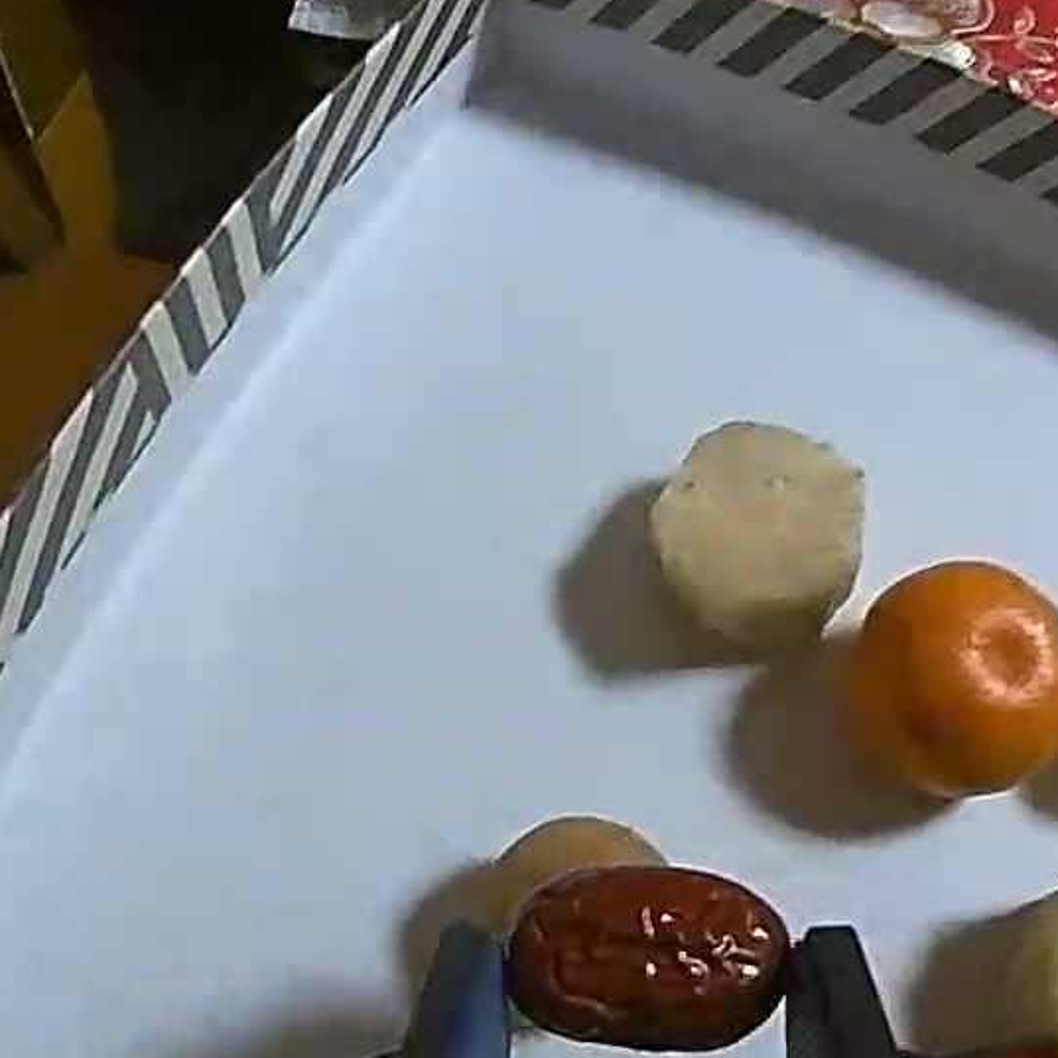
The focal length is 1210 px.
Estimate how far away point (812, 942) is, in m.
0.12
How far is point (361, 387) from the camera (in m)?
0.19
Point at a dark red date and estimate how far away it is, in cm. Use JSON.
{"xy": [655, 956], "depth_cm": 11.5}
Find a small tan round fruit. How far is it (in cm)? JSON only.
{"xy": [763, 511], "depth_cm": 17.2}
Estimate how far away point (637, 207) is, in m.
0.21
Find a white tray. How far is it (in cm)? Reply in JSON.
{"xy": [369, 627], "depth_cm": 17.6}
